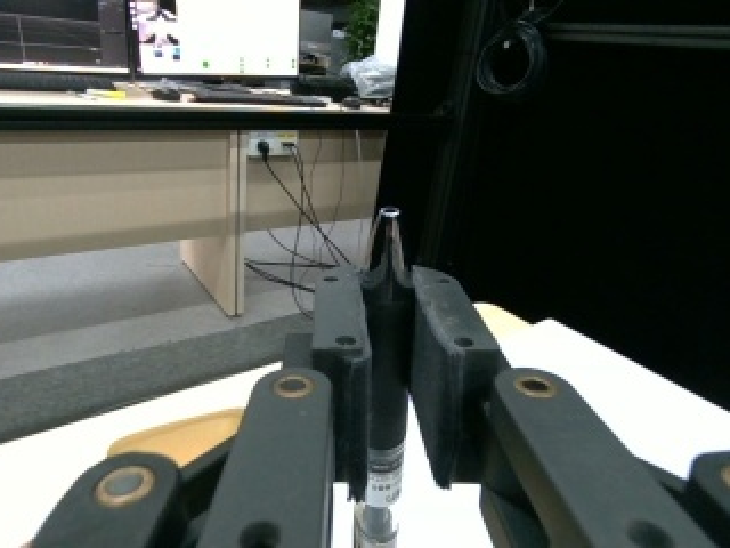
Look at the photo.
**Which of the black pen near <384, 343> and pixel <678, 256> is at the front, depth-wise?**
the black pen near <384, 343>

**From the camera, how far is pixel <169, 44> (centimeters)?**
about 159.4 centimeters

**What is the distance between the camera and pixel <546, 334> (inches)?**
about 22.9 inches

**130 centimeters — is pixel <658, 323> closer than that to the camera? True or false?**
true

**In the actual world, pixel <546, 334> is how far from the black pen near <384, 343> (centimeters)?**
about 52.2 centimeters

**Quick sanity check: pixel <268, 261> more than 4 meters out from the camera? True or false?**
false

